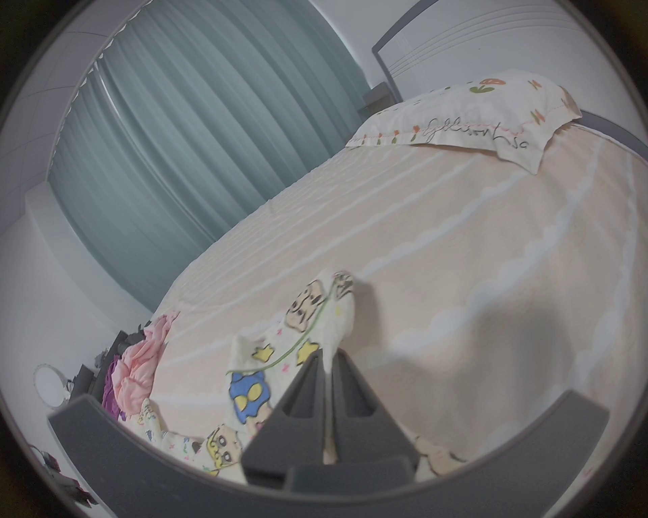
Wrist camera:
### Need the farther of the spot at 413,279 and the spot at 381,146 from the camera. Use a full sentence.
Comparing the spot at 381,146 and the spot at 413,279, the more distant object is the spot at 381,146.

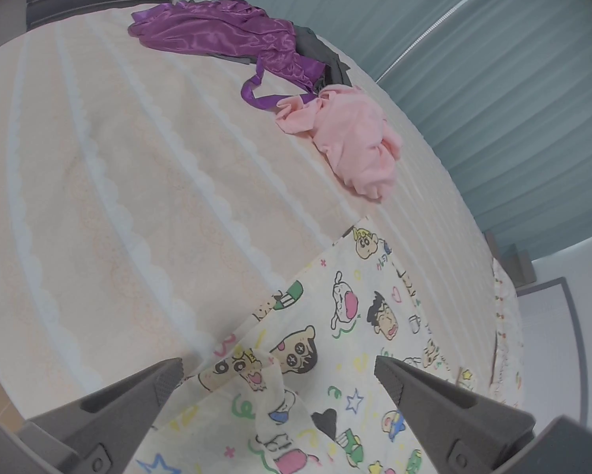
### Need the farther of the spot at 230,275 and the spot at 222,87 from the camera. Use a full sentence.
Comparing the spot at 222,87 and the spot at 230,275, the more distant object is the spot at 222,87.

